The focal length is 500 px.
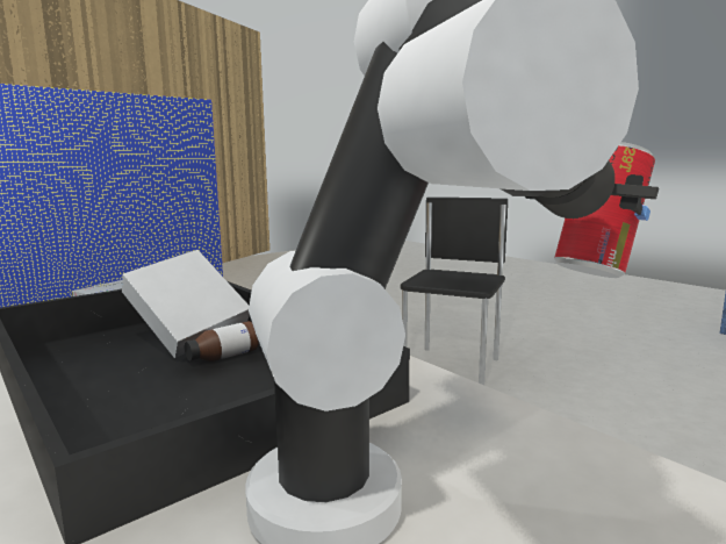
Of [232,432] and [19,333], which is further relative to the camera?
[19,333]

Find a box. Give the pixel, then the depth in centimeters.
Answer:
(184, 299), 83.4 centimeters

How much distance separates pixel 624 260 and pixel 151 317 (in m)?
0.679

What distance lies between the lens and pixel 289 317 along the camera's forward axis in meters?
0.358

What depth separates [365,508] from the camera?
409mm

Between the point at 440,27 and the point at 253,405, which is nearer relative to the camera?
the point at 440,27

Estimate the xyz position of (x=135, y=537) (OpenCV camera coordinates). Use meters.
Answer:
(-0.193, 0.225, 0.427)

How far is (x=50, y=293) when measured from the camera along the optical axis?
1.153m

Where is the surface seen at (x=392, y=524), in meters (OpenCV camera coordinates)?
(0.024, 0.213, 0.425)

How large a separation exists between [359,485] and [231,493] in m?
0.137

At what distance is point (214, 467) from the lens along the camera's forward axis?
492 mm

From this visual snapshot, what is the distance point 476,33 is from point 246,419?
16.23 inches

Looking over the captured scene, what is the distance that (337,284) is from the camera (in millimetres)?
364

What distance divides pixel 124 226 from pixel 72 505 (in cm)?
93.9

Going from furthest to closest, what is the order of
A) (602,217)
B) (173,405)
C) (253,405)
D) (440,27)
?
(173,405), (253,405), (602,217), (440,27)

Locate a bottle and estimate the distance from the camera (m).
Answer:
(223, 342), 0.791 m

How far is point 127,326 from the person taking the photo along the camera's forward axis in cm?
98.7

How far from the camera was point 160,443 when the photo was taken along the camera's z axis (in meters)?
0.453

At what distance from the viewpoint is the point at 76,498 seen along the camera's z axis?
16.24 inches
